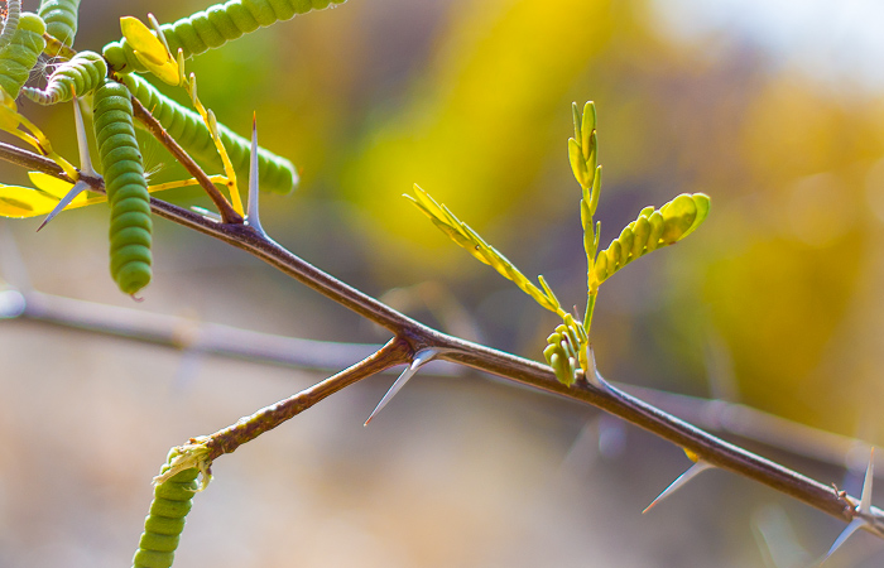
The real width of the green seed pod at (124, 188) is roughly 0.4 centimeters.
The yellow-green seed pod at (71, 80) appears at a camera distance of 6.6 centimeters.
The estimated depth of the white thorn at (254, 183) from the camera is 8.6 centimeters.
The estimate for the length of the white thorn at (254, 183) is 1.3 centimeters.
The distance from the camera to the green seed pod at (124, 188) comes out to 6.3 centimeters.
